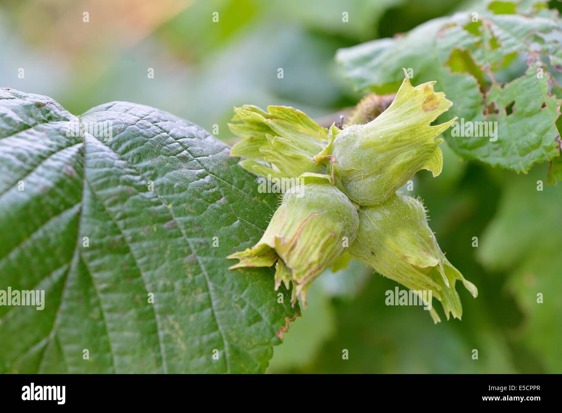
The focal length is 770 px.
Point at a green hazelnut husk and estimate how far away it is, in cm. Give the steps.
Location: (390, 146)
Endpoints: (340, 187), (446, 99)
Span in pixels = √((446 − 340)² + (187 − 99)²) = 138 px
Actual span ≈ 3.5 cm
Depth = focal length × actual span ÷ span in pixels = 770 × 3.5 ÷ 138 = 19.5 cm
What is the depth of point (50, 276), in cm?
18.2
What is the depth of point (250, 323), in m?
0.19
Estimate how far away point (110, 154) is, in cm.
20.2
